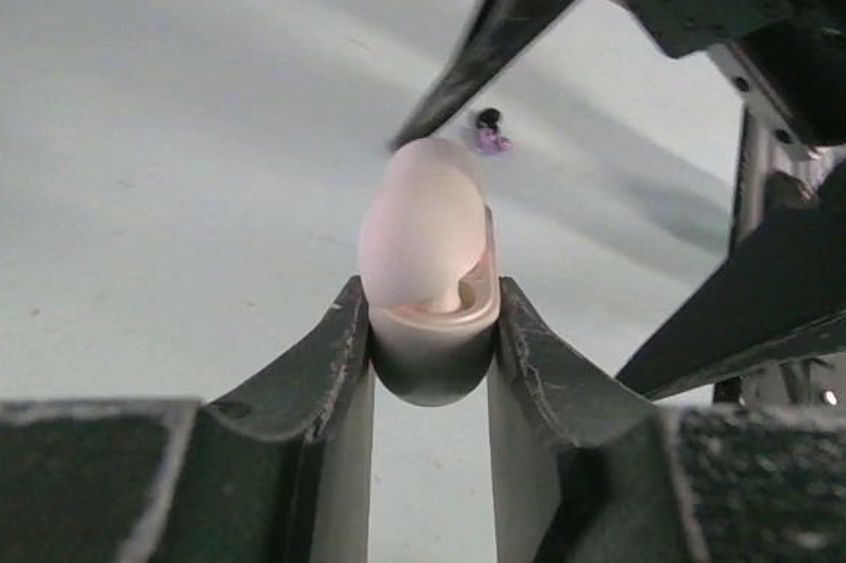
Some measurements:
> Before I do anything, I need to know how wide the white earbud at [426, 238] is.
It measures about 2.5 cm.
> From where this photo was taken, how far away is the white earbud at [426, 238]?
10.9 cm, roughly.
